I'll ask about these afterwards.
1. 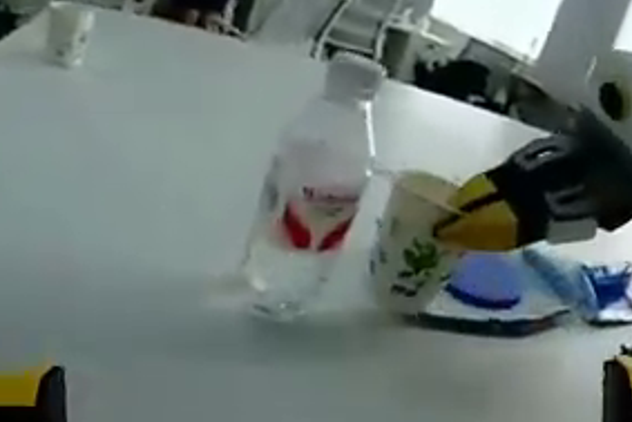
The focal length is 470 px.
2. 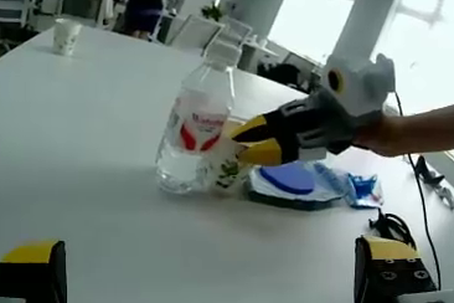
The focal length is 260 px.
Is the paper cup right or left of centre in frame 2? Left.
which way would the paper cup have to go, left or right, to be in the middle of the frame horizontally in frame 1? Left.
